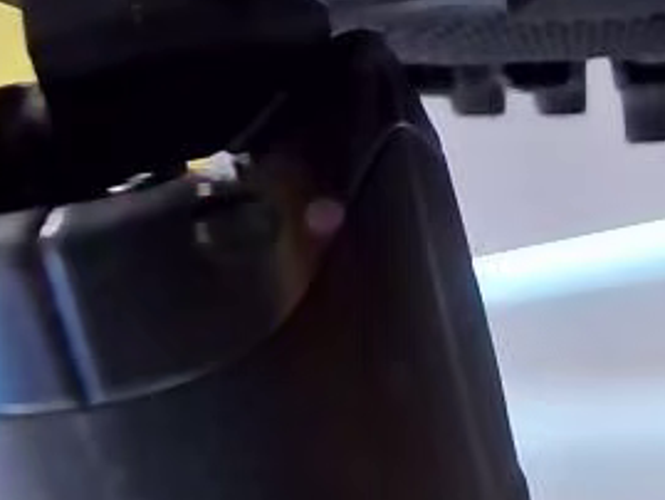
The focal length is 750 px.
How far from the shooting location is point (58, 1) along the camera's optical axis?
7.5 centimetres

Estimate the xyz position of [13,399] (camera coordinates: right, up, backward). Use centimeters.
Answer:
(-2.7, -1.3, -7.7)

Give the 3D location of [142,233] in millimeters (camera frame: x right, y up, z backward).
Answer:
(-16, 2, -70)

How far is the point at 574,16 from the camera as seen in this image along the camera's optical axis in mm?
73

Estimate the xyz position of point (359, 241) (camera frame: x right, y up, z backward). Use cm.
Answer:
(0.3, 0.1, -7.3)

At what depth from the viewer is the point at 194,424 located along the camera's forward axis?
0.072m

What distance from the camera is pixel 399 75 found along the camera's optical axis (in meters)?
0.078

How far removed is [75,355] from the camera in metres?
0.073

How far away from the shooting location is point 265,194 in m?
0.067

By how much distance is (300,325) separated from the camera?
0.230 ft

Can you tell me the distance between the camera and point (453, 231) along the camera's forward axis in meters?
0.084

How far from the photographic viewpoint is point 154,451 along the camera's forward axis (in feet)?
0.242
